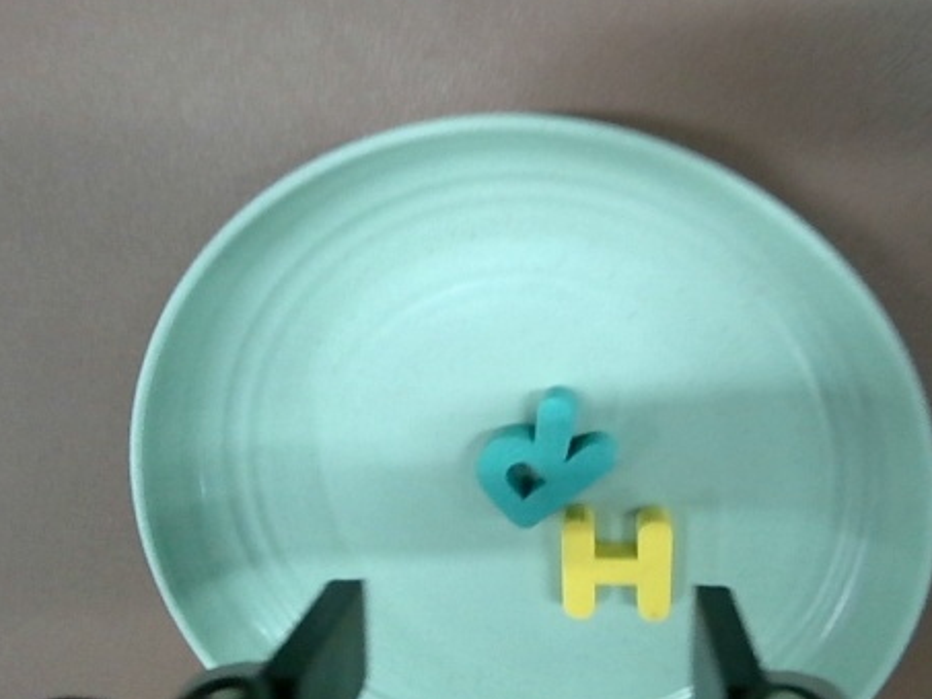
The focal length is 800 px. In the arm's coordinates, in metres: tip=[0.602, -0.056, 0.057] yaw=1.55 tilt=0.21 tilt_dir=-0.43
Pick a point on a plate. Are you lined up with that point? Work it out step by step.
Plate: pixel (396, 301)
Where the gripper would land: (554, 524)
Offset right in the picture ≈ -0.039 m
Offset up in the picture ≈ 0.060 m
Picture right, in the arm's axes = (cos(yaw), sin(yaw)) = (cos(1.55), sin(1.55)) = (0.021, 1.000)
Picture up, in the arm's axes = (-sin(yaw), cos(yaw)) = (-1.000, 0.021)
Move = offset right × picture right + offset up × picture up = -0.039 × (0.021, 1.000) + 0.060 × (-1.000, 0.021) = (-0.061, -0.038) m
New position = tip + move = (0.602, -0.056) + (-0.061, -0.038) = (0.541, -0.094) m
Distance to move = √((-0.061)² + (-0.038)²) = 0.072 m
Lined up (within 0.02 m)? 0.072 ≥ 0.02, so no
